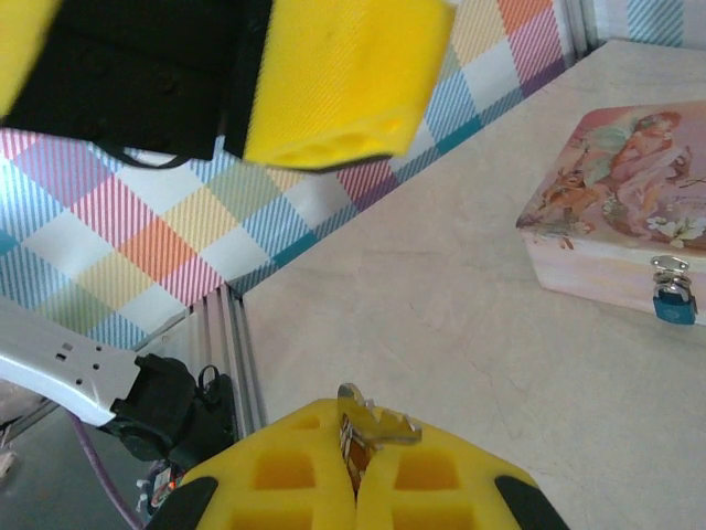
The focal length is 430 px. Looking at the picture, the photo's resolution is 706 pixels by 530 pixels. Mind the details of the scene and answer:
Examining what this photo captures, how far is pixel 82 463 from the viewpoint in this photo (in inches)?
24.26

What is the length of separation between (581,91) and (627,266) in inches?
15.57

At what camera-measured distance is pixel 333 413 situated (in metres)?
0.085

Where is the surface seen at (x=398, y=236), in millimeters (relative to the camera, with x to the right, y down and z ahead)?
(71, -41, 603)

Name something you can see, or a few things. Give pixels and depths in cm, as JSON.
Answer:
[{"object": "pink tin", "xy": [618, 210], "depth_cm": 34.6}, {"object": "key", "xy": [375, 423], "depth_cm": 8.1}, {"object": "blue padlock", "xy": [670, 298], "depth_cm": 32.5}, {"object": "metal rail", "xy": [226, 341], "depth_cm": 63.6}]

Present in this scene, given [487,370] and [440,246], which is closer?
[487,370]

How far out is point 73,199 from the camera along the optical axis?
0.611 m

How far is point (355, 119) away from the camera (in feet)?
0.260

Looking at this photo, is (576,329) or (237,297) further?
(237,297)

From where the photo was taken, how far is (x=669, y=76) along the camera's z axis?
21.47 inches

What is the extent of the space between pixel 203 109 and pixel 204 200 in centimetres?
58.4

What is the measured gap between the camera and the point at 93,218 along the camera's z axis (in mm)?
634

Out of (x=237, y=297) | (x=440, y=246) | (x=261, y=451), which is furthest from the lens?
(x=237, y=297)

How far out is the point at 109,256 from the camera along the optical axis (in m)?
0.672

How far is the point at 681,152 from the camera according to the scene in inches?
13.84

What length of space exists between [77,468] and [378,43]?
0.739 m

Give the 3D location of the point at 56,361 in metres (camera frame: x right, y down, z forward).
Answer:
(-0.255, 0.083, 0.376)

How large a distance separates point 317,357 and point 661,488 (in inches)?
13.67
